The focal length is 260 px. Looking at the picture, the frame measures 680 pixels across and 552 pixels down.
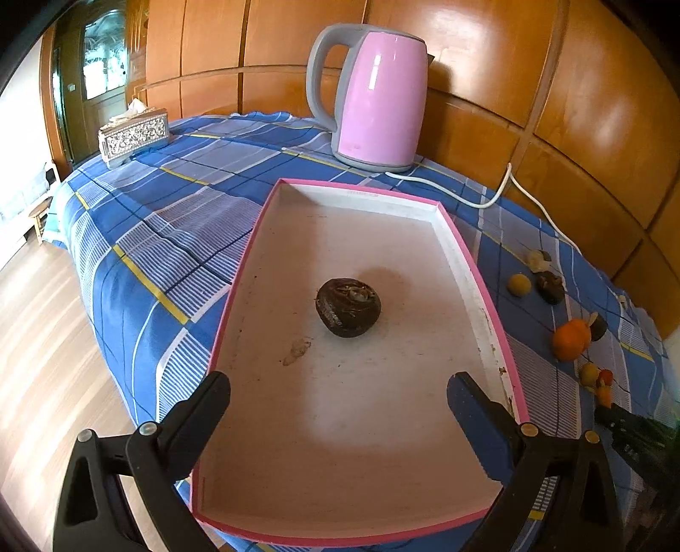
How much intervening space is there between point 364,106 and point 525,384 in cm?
39.3

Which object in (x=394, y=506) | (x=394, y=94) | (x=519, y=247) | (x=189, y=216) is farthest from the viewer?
(x=519, y=247)

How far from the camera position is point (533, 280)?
274 mm

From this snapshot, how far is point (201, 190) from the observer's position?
0.296 meters

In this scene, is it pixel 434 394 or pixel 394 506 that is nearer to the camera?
pixel 394 506

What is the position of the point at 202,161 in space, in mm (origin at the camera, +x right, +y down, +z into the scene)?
(-234, -231, 364)

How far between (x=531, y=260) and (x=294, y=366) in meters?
0.337

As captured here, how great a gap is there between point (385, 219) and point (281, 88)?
1.878 feet

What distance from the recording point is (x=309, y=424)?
0.136 m

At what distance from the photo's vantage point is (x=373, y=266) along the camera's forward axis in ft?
0.748

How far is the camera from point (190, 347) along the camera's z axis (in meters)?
0.158

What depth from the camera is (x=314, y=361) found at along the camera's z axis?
0.163 m

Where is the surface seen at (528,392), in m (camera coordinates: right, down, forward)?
(0.161, 0.082, 0.167)

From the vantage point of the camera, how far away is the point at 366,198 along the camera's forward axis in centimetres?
27.6

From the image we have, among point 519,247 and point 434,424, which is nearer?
point 434,424

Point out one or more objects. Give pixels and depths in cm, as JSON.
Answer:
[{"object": "pink kettle", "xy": [374, 97], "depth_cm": 29.1}, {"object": "pink-rimmed tray", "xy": [463, 250], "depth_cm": 22.4}, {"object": "blue checked cloth", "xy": [169, 237], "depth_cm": 22.2}]

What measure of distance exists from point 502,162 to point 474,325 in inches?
16.76

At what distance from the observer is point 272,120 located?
55.5 centimetres
